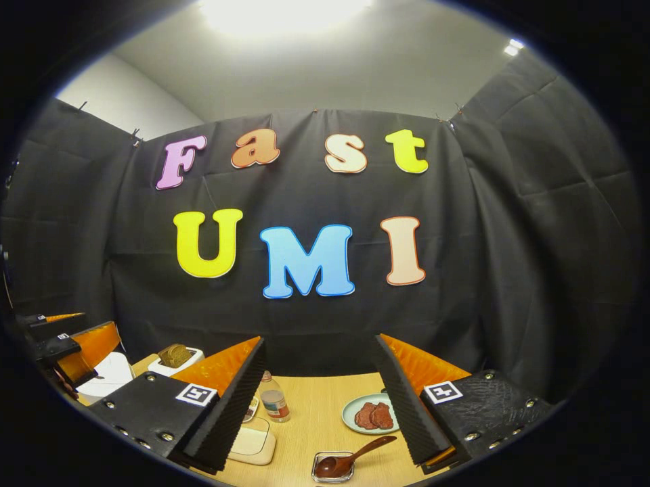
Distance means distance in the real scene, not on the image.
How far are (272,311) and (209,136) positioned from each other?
98.7 centimetres

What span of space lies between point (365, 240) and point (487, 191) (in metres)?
0.646

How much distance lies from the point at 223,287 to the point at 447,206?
3.415 ft

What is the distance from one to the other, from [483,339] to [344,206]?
88.3 centimetres

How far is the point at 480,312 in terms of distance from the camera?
0.710 meters

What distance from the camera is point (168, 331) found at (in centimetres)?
70.8

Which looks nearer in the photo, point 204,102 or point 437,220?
point 437,220

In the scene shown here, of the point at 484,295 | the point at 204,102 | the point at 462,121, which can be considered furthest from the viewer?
the point at 204,102

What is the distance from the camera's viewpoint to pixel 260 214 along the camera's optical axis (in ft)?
2.786

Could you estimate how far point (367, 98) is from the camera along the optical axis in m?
1.872

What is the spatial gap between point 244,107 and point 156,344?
8.578 feet

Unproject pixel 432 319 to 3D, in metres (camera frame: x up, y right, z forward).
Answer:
(-0.349, 0.442, 0.763)

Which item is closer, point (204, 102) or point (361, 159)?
point (361, 159)

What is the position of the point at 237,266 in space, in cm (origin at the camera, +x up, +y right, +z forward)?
(-10.1, -34.5, 81.0)

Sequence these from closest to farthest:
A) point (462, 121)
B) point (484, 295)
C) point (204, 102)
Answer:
point (484, 295)
point (462, 121)
point (204, 102)

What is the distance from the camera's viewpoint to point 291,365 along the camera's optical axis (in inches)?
29.42

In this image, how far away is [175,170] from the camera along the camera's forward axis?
78.8 cm

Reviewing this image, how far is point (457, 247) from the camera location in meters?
0.813

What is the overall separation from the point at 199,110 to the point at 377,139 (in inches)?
88.69

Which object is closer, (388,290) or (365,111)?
(388,290)

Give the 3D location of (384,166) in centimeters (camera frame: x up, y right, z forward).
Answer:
(40.5, 28.0, 93.4)

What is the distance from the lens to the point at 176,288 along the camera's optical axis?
0.749 meters

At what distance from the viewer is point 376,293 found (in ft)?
2.630
